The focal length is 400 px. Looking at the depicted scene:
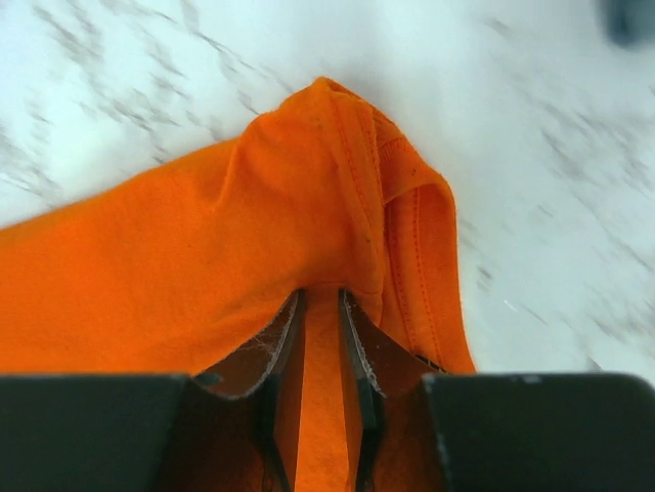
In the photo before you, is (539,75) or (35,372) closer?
(539,75)

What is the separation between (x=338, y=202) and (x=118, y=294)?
95 mm

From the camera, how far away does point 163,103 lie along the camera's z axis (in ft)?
0.495

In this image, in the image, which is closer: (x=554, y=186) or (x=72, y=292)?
(x=554, y=186)

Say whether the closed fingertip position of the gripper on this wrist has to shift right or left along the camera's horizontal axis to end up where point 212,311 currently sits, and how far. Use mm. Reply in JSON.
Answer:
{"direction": "left", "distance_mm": 41}

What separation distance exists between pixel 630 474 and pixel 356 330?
78 millimetres

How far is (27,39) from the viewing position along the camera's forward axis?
0.504 ft

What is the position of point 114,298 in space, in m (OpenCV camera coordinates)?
(-0.084, 0.020, 0.157)

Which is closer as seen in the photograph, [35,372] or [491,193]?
[491,193]

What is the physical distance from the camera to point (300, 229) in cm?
14.2

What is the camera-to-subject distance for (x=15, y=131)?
0.159m

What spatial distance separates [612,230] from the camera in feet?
0.453

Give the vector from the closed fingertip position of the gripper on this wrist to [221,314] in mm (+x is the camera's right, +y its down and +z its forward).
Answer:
(-37, 5, 2)

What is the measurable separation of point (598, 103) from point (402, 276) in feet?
0.287

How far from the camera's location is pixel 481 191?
142mm

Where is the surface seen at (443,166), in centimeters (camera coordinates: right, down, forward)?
(4.2, -2.9, 14.2)

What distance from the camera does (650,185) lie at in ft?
0.442

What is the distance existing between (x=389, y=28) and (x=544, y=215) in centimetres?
8.5

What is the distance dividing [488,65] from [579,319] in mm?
96

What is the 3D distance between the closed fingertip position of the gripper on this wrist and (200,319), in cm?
4.7

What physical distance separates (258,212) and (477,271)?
82 mm

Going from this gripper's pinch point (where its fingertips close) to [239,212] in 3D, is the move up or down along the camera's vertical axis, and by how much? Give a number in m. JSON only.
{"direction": "up", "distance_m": 0.033}

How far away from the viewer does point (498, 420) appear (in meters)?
0.031

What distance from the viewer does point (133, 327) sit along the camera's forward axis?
0.158 meters

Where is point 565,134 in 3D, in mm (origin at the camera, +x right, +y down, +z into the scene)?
(82, -38, 136)
